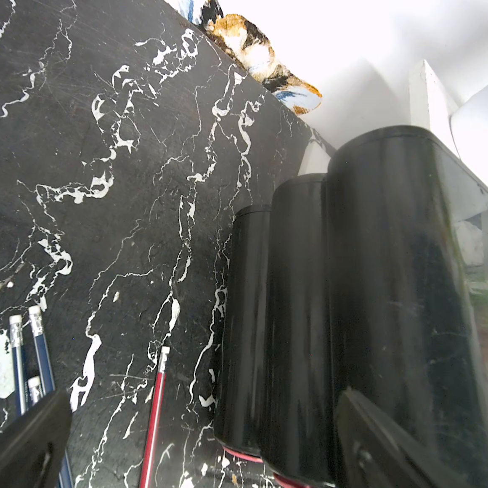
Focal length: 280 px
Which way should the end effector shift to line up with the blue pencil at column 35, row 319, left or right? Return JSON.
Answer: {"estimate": "left"}
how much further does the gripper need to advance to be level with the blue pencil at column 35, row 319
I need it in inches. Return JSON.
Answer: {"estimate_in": 4}
